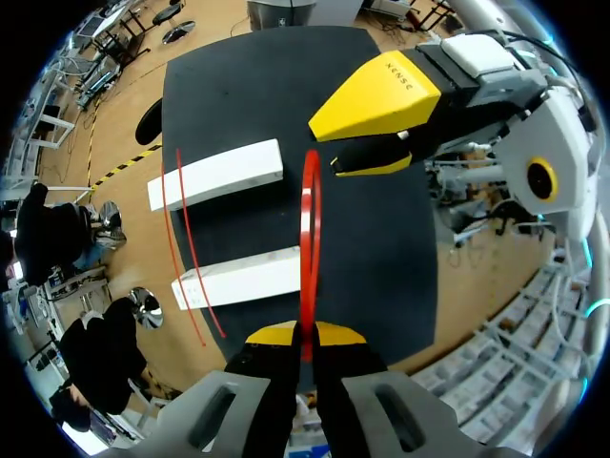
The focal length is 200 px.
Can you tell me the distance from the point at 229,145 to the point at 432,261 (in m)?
0.64

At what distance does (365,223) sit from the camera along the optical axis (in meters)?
0.48

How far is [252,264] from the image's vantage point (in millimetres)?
370

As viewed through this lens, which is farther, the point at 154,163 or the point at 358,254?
the point at 154,163

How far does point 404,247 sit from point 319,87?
486 mm

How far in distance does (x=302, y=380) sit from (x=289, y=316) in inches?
9.87

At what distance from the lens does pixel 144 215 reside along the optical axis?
1098 millimetres

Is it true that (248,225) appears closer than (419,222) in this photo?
Yes

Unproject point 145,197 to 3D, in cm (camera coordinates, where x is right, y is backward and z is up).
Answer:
(-118.6, -108.5, 27.5)

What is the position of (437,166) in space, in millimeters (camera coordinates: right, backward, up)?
(780, -1008, 426)

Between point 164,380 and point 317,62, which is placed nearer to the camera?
point 317,62

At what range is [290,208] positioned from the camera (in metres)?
0.46

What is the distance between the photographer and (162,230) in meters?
1.13

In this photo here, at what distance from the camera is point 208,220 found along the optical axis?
17.09 inches

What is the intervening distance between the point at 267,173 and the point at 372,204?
0.27m

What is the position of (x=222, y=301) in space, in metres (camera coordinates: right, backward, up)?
(-0.167, -0.349, -0.127)

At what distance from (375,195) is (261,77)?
435 millimetres

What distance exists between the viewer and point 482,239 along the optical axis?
1.45 m

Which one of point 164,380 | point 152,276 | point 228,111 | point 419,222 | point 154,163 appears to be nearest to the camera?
point 228,111

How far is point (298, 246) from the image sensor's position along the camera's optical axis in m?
0.46

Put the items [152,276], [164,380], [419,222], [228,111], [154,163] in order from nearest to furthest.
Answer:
[228,111], [419,222], [154,163], [152,276], [164,380]

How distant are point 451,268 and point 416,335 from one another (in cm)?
124.1

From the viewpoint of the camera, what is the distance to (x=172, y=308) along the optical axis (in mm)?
1201
